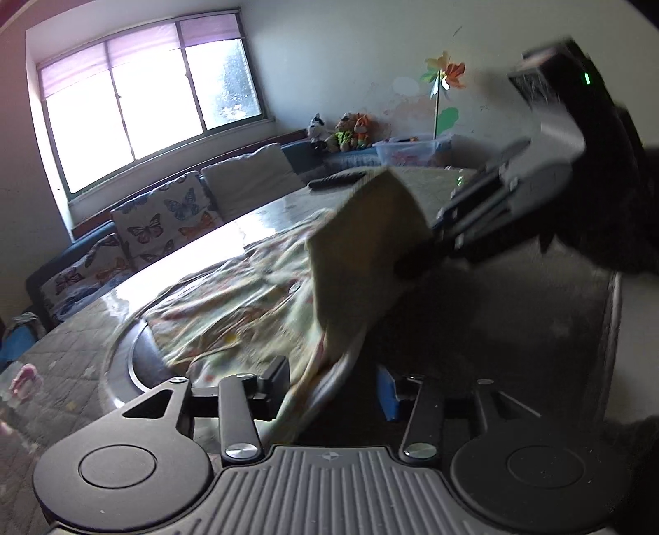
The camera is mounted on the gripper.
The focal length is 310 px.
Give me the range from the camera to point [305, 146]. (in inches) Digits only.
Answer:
84.0
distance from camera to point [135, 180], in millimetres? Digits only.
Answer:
2023
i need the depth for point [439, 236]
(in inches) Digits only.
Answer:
8.1
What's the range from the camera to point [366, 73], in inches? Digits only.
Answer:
67.5
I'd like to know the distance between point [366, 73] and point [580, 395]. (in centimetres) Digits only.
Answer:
222.1
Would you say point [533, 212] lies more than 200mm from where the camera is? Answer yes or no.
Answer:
No
